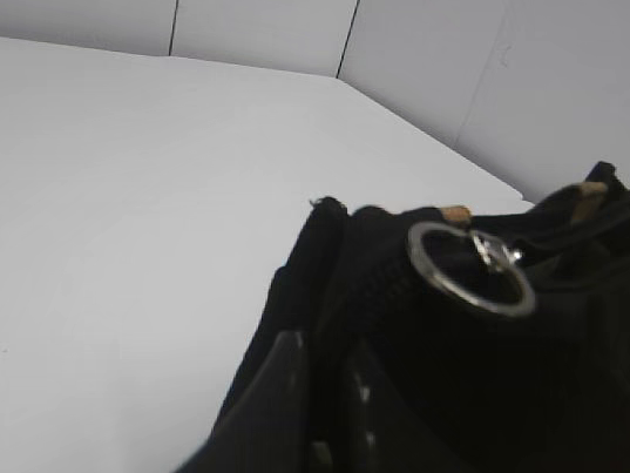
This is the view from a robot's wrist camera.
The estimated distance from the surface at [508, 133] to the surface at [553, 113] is 2.8 inches.
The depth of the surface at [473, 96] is 33.9 inches.
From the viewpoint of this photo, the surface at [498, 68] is 32.4 inches away.
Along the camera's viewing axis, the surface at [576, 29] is 28.7 inches out.
